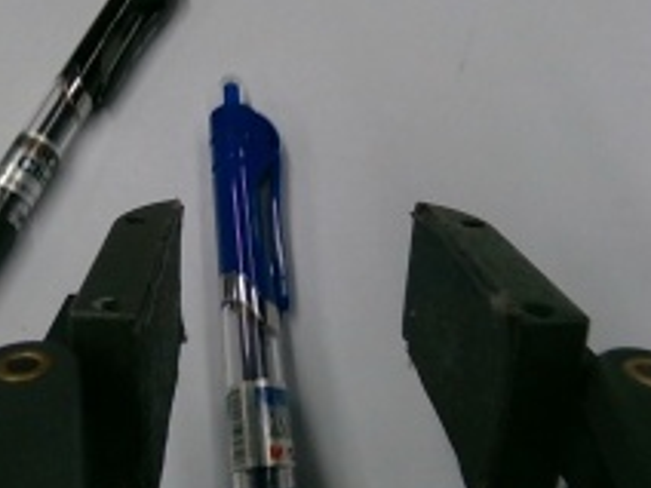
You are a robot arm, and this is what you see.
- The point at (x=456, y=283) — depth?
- About 86 mm.
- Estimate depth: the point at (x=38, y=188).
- About 147 mm.
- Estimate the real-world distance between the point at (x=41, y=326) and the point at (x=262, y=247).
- About 51 mm.
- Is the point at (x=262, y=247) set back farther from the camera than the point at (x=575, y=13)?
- Nope.
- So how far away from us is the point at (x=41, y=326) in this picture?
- About 139 mm.
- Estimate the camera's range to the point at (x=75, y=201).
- About 153 mm.
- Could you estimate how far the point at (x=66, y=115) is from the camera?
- About 154 mm.
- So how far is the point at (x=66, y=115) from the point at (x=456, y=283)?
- About 110 mm.
